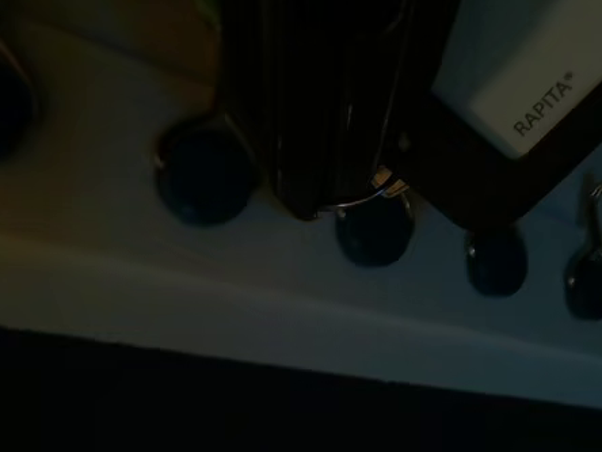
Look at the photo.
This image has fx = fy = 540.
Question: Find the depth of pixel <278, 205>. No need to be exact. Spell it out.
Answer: twelve centimetres

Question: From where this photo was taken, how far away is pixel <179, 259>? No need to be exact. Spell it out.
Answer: eleven centimetres

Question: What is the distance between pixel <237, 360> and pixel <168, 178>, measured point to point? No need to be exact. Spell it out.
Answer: four centimetres

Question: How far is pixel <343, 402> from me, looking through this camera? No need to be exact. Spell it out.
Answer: thirteen centimetres

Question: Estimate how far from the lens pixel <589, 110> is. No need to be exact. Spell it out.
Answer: ten centimetres

